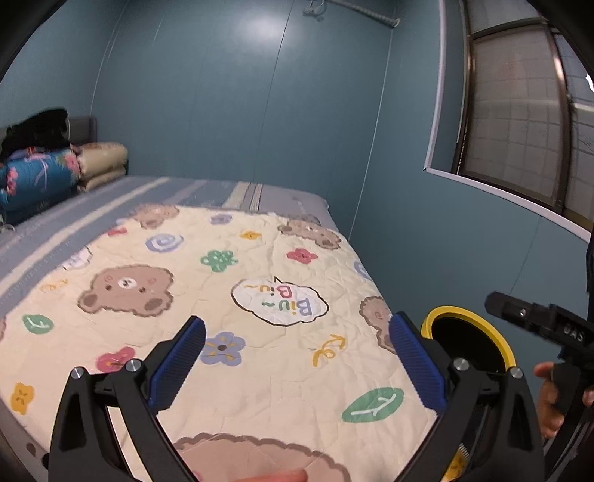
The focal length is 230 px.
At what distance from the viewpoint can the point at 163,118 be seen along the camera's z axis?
4.849ft

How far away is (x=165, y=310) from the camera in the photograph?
36.9 cm

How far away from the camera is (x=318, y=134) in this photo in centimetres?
163.2

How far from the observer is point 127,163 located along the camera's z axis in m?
1.588

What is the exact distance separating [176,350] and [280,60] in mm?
1947

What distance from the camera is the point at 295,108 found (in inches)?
60.81

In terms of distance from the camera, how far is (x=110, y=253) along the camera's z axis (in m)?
0.476

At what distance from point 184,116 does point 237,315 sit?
5.847ft

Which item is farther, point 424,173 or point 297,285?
point 424,173

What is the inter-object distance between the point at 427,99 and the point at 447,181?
531 mm

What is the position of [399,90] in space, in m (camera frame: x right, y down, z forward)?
(0.699, -1.051, 1.218)

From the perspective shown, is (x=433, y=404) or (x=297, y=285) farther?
(x=297, y=285)

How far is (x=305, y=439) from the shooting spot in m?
0.196

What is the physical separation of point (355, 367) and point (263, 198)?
1.161 meters

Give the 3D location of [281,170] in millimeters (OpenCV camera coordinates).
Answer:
(-119, -553, 1735)

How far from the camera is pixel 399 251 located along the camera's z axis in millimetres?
1130

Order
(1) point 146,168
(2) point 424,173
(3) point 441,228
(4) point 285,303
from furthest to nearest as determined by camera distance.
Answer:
(1) point 146,168 > (2) point 424,173 > (3) point 441,228 > (4) point 285,303

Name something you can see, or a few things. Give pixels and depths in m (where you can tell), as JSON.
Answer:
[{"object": "window", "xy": [521, 122]}, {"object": "bed", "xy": [155, 230], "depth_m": 0.634}]
